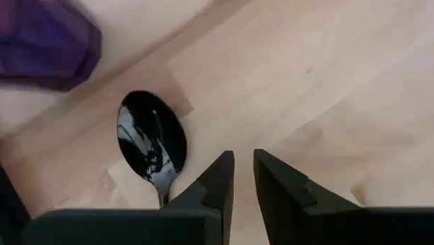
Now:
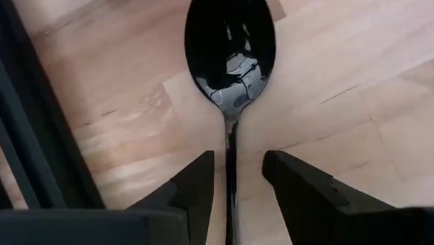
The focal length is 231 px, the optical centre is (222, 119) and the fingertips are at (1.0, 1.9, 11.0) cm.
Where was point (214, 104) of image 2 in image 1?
[148, 181]
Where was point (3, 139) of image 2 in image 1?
out of view
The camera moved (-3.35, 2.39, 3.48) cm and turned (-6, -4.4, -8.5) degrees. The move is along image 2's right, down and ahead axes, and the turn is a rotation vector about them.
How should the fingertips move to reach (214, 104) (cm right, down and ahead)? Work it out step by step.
In image 1: (148, 181)
Lens distortion: small
Corrected for the turn = (148, 181) rotated by (6, 4.4, 8.5) degrees = (162, 145)
Shift in x = 162 − 214 = -52 px
Pixels from centre = 162 − 222 = -60 px
Depth = (focal length × move right − pixels from centre × move ahead) / shift = (231 × (-3.35) − (-60) × 3.48) / (-52) = (-773.85 − (-208.8)) / (-52) = -565.05 / (-52) = 10.9 cm
Right of the camera = (x − centre x) × depth / focal length = (214 − 222) × 10.9 / 231 = -0.4 cm
Down from the camera = (y − centre y) × depth / focal length = (104 − 119) × 10.9 / 231 = -0.7 cm
Offset = (right, down, depth) − fingertips = (-0.4, -0.7, 10.9) − (1.0, 1.9, 11.0) = (-1.4, -2.6, -0.1) cm
Between the fingers? no
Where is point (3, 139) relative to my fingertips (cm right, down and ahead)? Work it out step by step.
In image 1: out of view, so can't triangulate
Depth by eye ≈ 10.9 cm
Right of the camera ≈ -10.5 cm
Down from the camera ≈ 1.0 cm
Offset = (right, down, depth) − fingertips = (-10.5, 1.0, 10.9) − (1.0, 1.9, 11.0) = (-11.5, -0.9, -0.1) cm
Between the fingers? no
